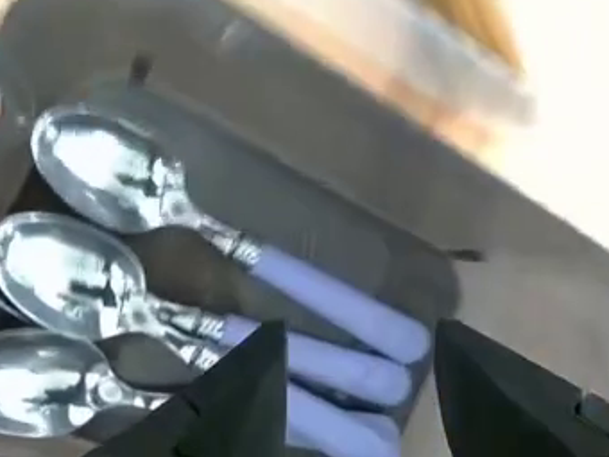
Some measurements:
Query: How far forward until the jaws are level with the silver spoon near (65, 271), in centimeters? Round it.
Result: ~7 cm.
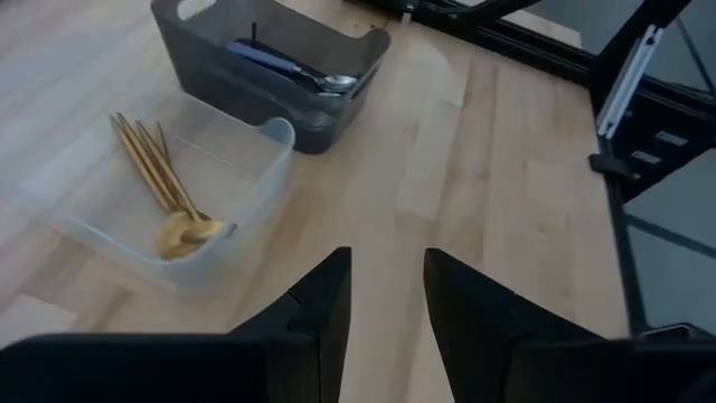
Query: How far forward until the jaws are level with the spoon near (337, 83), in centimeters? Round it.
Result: ~33 cm.
